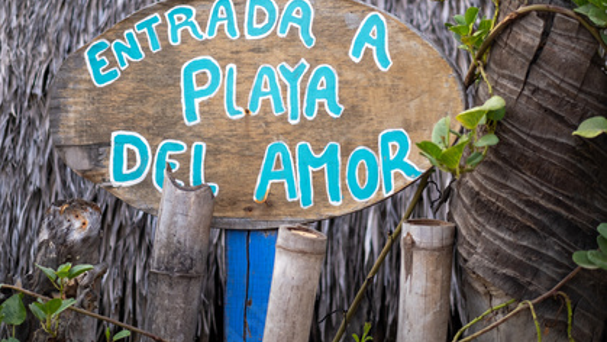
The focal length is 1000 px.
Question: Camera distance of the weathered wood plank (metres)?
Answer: 1.71 m

